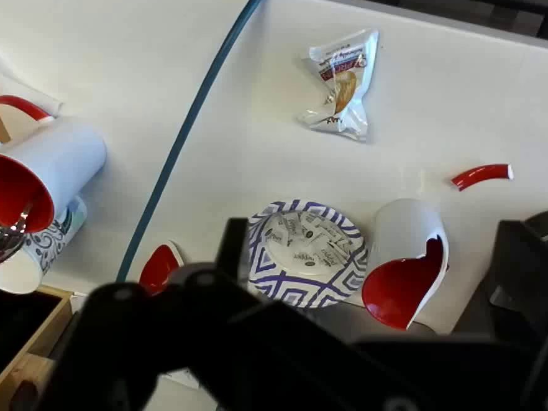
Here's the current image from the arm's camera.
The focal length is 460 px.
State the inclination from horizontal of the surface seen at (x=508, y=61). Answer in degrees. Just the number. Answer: 0
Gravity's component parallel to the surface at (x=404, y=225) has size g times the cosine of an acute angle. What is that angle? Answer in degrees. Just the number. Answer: 6
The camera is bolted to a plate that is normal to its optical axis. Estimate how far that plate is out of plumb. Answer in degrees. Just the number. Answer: 53
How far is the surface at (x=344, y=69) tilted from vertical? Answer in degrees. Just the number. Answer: 60
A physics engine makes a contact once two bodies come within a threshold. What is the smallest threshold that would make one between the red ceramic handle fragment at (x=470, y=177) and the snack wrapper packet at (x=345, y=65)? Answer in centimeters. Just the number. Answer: 10.0
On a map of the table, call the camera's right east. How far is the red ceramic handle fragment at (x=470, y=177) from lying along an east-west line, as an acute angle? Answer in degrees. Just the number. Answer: 26
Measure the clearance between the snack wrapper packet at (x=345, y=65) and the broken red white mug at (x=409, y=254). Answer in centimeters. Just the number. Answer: 8.2
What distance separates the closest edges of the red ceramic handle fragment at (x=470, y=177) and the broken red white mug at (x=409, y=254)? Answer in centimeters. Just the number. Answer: 3.0
